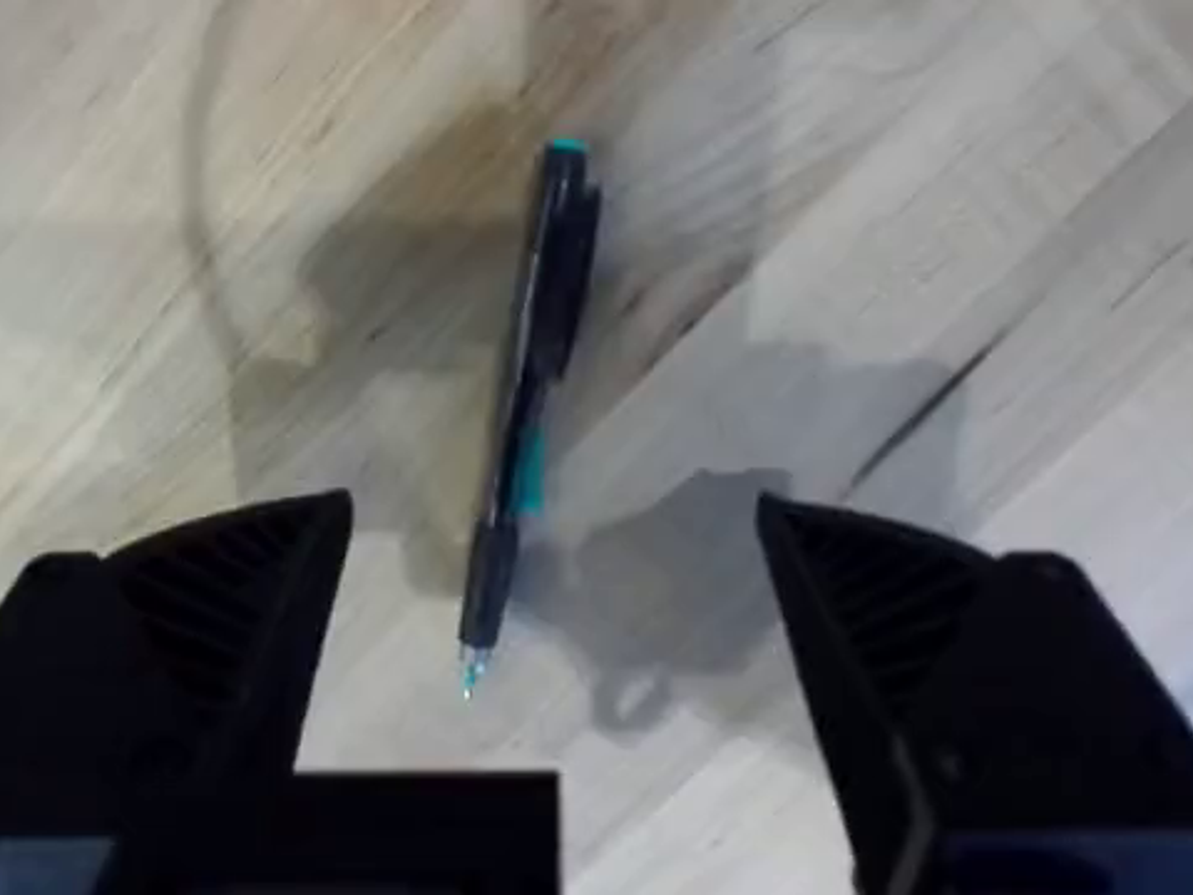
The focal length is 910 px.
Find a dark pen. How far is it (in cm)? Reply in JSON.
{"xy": [533, 396], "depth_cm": 22.3}
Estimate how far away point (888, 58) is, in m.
0.208
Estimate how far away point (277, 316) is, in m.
0.227
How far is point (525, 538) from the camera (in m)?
0.240
